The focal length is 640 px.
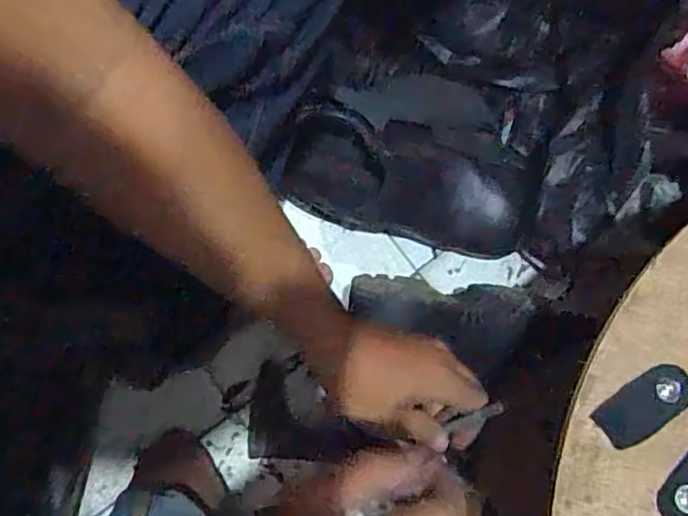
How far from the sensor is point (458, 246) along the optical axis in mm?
696

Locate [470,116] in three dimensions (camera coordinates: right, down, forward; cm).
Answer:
(13.5, -15.1, 68.1)

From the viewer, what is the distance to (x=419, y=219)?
693 millimetres

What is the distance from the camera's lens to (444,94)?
2.237 feet

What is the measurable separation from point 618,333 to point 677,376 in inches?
1.51

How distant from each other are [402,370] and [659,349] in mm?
170

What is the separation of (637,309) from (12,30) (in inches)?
13.02

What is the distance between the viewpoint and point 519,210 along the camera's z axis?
656mm

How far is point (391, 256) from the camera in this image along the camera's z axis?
72.1 centimetres

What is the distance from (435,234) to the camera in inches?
27.36

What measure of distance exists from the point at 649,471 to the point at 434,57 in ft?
1.539

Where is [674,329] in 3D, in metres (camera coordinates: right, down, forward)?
(0.188, 0.041, 0.357)

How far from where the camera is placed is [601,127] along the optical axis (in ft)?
1.910

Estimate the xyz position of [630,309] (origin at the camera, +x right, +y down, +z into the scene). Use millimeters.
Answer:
(165, 30, 362)

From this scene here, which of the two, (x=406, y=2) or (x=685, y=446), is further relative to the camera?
(x=406, y=2)

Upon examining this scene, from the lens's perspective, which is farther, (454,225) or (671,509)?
(454,225)

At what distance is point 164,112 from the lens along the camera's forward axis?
0.277 metres

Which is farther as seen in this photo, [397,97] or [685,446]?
[397,97]

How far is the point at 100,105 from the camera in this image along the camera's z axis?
258mm

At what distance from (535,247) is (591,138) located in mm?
133

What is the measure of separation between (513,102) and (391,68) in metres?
0.134
